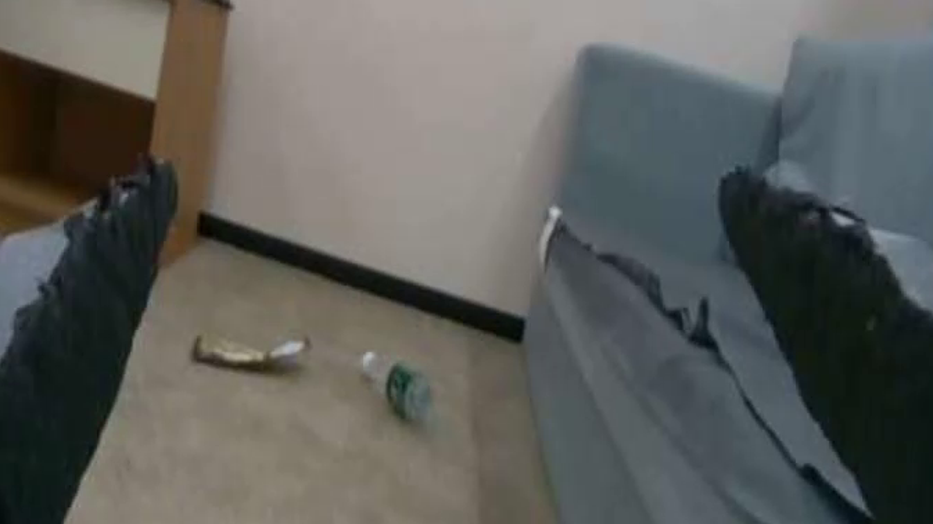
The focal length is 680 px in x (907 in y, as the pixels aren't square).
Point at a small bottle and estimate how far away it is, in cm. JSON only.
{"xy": [404, 384], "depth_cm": 117.0}
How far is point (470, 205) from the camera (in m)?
1.712
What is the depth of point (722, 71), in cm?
164.3
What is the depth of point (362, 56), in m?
1.702
